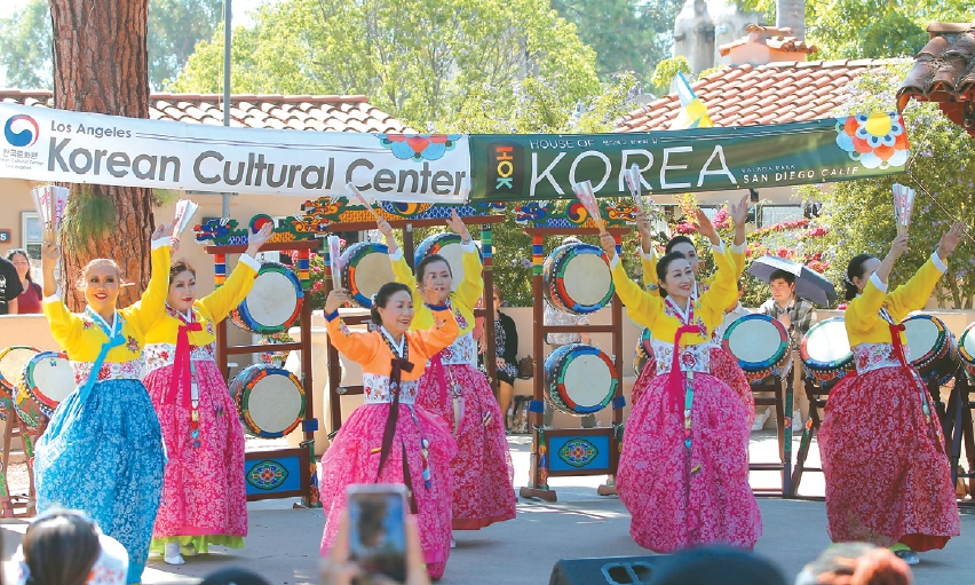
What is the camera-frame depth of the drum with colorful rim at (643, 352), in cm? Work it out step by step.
Edge pixels: (645, 327), (637, 377)
Real size across the view ≈ 30.6 cm
Apparent size = sqrt((645 - 637)^2 + (377 - 327)^2) = 51 px
Focal length ≈ 2510 px
Distance from the camera = focal length * real size / apparent size = 2510 * 30.6 / 51 = 1506.0 cm
